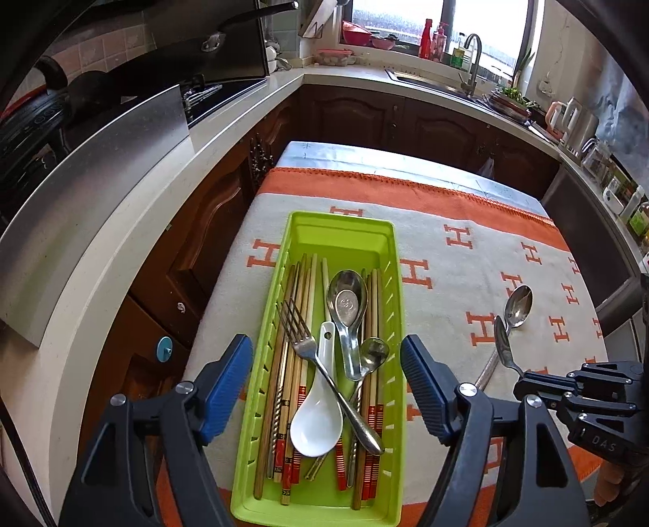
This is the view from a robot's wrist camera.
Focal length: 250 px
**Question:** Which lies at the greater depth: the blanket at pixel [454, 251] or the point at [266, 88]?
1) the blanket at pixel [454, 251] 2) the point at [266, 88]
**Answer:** 2)

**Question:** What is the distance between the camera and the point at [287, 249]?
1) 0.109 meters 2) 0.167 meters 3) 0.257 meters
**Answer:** 3)

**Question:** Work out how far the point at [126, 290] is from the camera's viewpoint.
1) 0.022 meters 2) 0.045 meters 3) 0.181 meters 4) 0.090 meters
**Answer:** 3)

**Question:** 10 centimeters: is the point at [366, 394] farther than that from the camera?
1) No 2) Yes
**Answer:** 2)

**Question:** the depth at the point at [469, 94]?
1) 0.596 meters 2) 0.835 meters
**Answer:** 2)

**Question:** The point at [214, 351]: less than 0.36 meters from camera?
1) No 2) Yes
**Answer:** 2)

